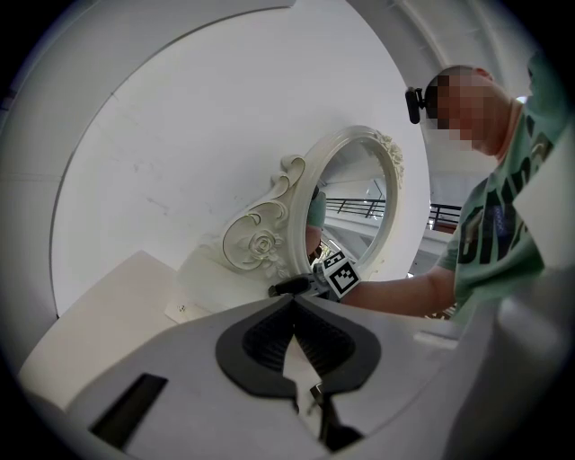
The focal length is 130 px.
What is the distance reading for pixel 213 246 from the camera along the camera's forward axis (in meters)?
0.280

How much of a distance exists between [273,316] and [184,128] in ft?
1.356

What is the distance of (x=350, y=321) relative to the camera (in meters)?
0.062

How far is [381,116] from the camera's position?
431 millimetres

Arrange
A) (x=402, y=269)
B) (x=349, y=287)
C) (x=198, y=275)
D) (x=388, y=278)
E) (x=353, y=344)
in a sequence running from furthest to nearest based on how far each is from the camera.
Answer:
(x=402, y=269) → (x=388, y=278) → (x=349, y=287) → (x=198, y=275) → (x=353, y=344)

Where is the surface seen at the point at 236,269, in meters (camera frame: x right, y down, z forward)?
(-0.128, 0.096, 0.309)

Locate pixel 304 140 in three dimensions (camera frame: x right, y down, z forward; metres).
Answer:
(0.041, -0.253, 0.346)

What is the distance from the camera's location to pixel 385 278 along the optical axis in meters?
0.672

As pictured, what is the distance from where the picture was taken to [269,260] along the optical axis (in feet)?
1.130

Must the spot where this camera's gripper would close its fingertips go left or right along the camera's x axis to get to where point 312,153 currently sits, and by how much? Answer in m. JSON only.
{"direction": "right", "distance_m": 0.055}

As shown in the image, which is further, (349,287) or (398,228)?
(398,228)

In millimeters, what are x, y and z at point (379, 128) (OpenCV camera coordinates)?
(378, -423, 431)

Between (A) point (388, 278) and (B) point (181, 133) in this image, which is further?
(A) point (388, 278)

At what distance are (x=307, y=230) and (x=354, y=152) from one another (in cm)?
34.5

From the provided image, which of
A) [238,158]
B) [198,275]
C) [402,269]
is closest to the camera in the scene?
[198,275]

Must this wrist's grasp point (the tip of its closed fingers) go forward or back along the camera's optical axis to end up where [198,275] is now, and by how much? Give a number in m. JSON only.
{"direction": "forward", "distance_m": 0.095}

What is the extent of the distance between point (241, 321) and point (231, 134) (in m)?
0.375

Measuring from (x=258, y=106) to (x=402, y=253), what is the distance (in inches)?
41.26

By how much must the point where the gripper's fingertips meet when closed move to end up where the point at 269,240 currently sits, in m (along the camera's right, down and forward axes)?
(-0.055, -0.027, 0.210)

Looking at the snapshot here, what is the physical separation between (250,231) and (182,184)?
197mm

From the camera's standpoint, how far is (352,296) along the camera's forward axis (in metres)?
0.267

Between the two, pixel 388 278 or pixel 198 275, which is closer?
pixel 198 275

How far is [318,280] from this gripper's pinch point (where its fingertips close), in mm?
210

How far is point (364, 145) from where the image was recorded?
44.1 centimetres

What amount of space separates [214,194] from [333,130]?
0.401 m

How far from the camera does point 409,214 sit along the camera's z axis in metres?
0.666

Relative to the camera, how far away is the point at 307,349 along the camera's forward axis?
8.0 centimetres
